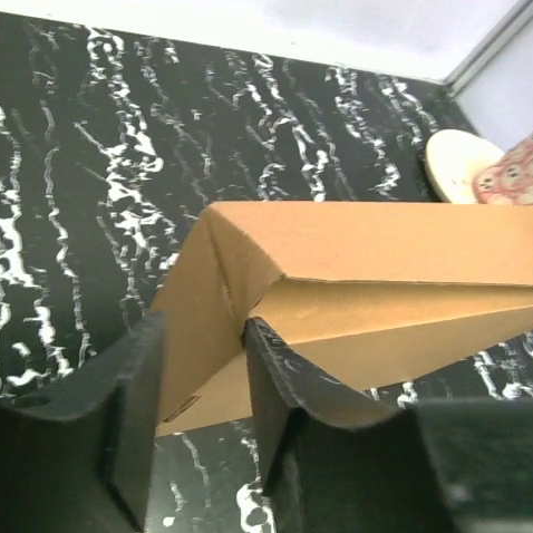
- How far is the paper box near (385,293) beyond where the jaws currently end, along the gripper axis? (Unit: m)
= 0.043
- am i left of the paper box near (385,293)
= Yep.
